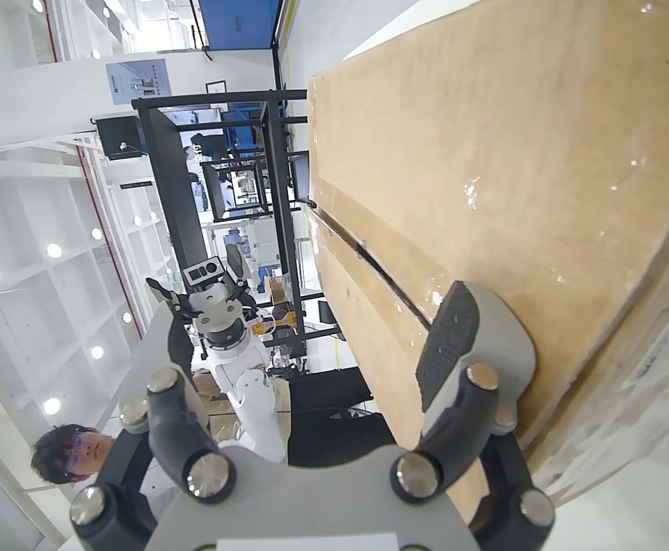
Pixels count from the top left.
I'm trying to tell which is farther from the camera, pixel (x=535, y=388) or pixel (x=104, y=203). pixel (x=104, y=203)
Let me know whether pixel (x=262, y=426) is farther from the camera than 80 centimetres. no
How far off is pixel (x=465, y=127) from whoever took this picture in cm? A rough figure will do. approx. 10 centimetres
